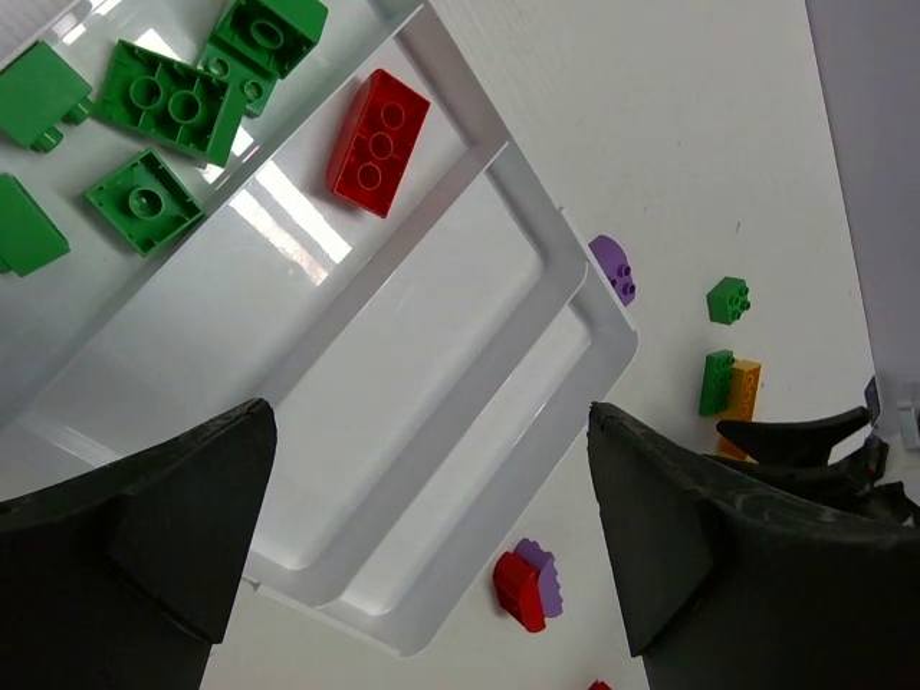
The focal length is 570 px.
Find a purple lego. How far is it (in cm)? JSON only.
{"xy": [608, 252], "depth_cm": 40.8}
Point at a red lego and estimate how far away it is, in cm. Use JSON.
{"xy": [381, 128], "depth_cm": 27.8}
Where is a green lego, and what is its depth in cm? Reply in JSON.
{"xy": [141, 197], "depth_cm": 23.1}
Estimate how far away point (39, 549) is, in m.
0.066
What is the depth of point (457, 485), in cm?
39.6
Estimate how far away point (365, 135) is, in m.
0.274
